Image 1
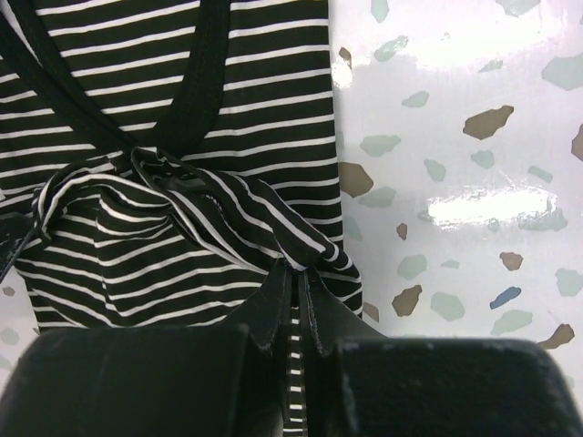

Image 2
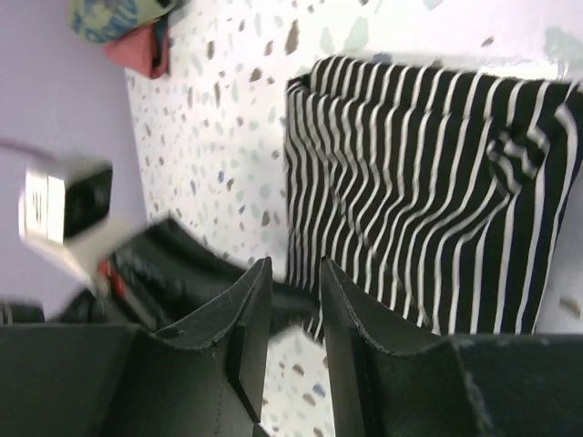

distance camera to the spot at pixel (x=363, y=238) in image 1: 177 mm
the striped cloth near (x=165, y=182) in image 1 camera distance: 173 mm
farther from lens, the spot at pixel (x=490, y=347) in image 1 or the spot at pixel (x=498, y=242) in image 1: the spot at pixel (x=498, y=242) in image 1
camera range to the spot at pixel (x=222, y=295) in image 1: 193 mm
